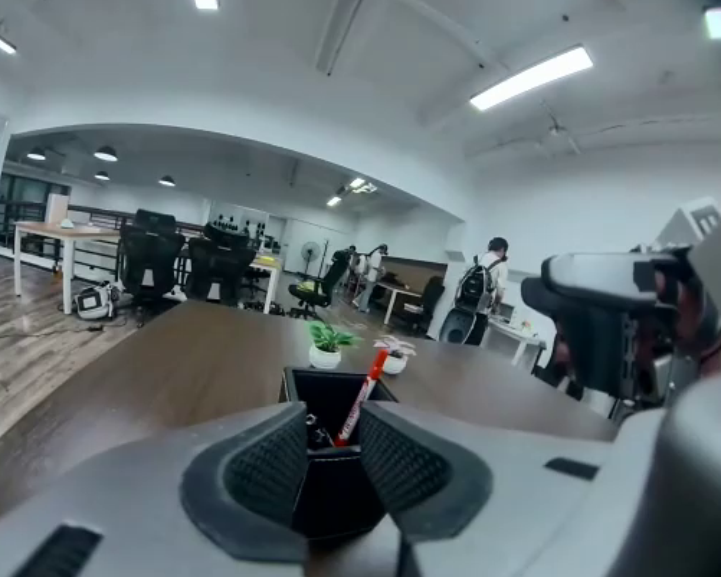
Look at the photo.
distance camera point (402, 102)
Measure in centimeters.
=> 258.3 cm
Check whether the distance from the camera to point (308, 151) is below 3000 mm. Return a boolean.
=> true
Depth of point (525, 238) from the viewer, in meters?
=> 2.612 m
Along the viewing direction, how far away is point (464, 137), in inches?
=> 114.7 in
